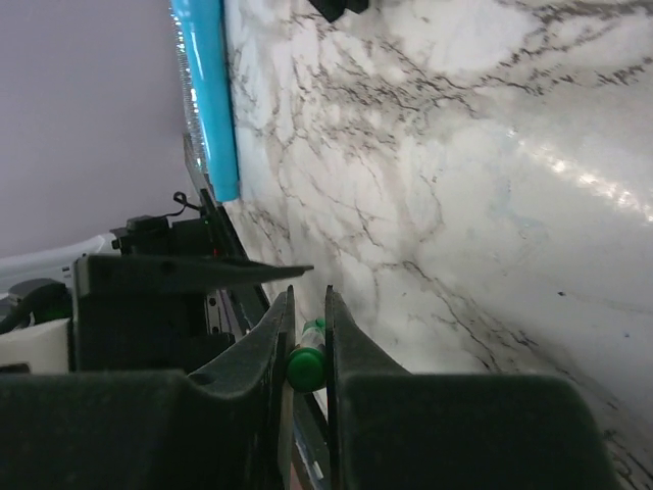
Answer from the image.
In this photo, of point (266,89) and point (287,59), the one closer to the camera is point (287,59).
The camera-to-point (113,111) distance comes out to 72.8 centimetres.
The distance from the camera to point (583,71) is 10.1 centimetres.
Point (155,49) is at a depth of 69.4 centimetres.
